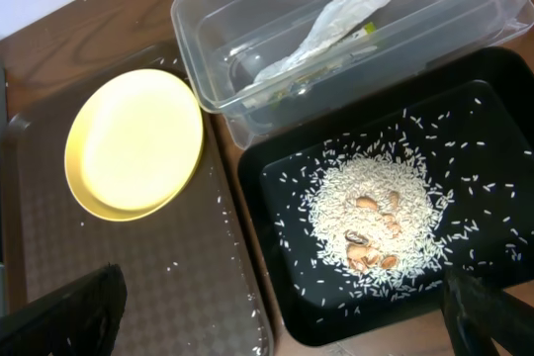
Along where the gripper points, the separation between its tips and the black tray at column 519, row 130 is 21.2 centimeters.
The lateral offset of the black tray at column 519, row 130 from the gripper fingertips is 21.9 centimeters to the right.
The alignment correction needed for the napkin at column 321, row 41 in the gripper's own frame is 4.1 centimeters to the right and 6.2 centimeters up.
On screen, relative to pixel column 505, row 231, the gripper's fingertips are lower.
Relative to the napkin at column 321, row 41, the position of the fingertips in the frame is lower.
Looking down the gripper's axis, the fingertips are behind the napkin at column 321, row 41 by 27.5 centimeters.
